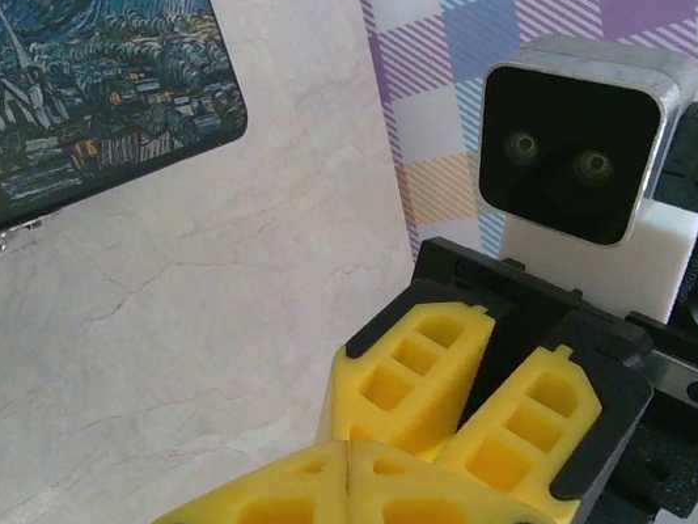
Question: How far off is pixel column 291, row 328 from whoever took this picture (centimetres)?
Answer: 41.3 centimetres

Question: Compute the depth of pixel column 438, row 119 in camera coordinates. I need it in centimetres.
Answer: 68.8 centimetres

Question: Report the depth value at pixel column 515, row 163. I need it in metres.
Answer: 0.135 metres

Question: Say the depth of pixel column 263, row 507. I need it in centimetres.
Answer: 6.9 centimetres

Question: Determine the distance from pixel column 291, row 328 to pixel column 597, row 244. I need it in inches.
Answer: 12.0 inches

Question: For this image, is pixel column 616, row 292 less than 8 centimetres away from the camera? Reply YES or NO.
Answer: NO

